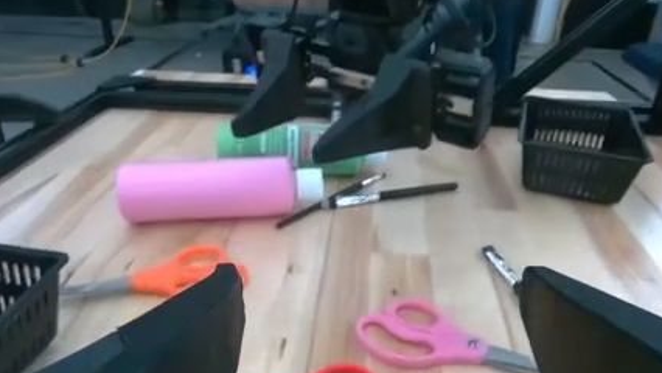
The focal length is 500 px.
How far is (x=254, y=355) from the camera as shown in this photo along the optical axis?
29.3 centimetres

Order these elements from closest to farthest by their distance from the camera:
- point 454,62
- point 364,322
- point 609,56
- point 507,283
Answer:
1. point 454,62
2. point 364,322
3. point 507,283
4. point 609,56

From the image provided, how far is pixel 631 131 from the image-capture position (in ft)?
1.639

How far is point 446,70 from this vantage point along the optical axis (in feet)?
0.953

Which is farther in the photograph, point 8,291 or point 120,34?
point 120,34

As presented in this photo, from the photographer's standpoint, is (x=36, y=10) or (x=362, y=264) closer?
(x=362, y=264)

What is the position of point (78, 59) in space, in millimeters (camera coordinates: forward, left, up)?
(3494, 1720, 863)

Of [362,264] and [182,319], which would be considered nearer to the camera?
[182,319]

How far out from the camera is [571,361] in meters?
0.086

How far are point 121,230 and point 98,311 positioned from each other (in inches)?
3.84

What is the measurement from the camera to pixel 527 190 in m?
0.479

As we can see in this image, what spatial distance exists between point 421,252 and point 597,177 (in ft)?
0.612

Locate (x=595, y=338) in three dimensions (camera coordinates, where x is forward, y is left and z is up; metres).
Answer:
(0.079, -0.043, -0.025)

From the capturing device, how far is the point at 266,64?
1.077 feet

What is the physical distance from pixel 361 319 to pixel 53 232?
263 mm

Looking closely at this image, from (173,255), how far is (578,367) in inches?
13.32

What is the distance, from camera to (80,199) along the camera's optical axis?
455mm

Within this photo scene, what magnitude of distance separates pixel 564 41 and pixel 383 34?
1.203ft

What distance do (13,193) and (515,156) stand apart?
500 mm

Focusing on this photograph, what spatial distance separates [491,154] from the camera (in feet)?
1.815

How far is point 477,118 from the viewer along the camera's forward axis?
0.292m

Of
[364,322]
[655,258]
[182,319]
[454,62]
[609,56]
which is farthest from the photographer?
[609,56]

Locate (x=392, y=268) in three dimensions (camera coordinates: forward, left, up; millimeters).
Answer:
(368, -45, -60)
